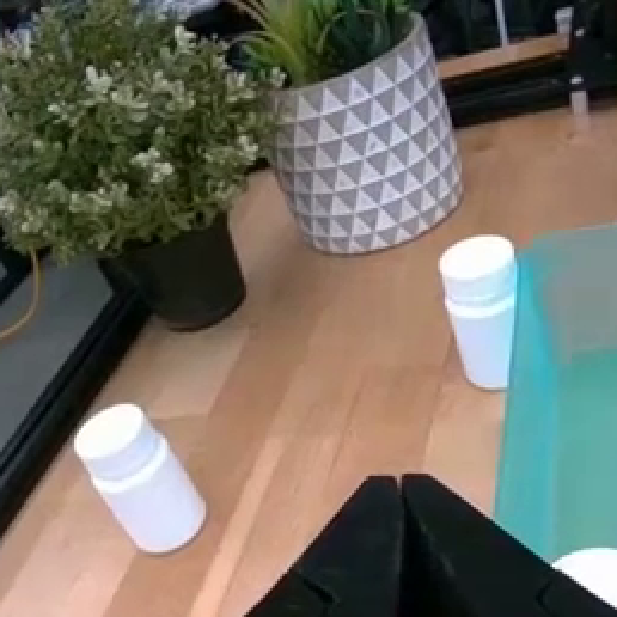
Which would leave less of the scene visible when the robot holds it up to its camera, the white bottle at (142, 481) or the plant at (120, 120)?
The plant.
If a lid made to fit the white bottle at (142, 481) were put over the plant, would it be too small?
Yes.
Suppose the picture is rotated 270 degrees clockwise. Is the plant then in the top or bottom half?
Bottom.
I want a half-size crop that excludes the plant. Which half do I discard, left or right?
Left.
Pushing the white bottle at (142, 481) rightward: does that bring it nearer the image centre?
Yes.
